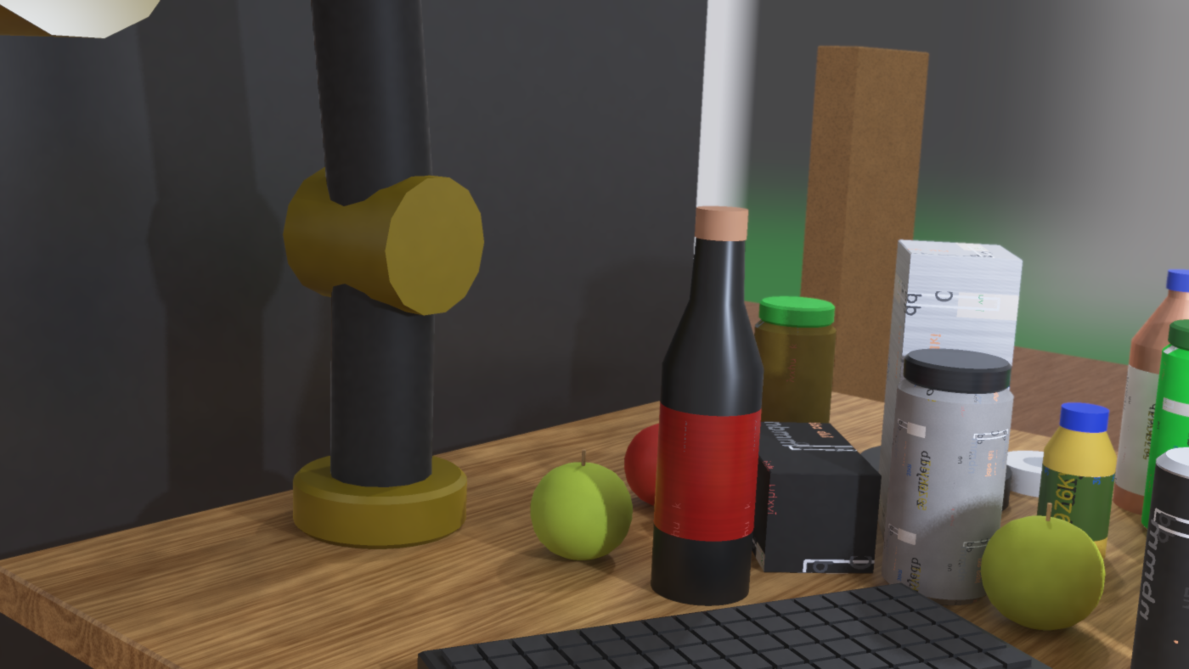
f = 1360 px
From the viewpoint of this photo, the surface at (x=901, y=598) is 78 cm away.
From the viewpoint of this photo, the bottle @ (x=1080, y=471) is 89 cm away.
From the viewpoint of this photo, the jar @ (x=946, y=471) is 79 cm away.
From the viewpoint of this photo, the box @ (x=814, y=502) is 85 cm away.
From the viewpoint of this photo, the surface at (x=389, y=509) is 86 cm away.
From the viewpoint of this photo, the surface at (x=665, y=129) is 141 cm away.
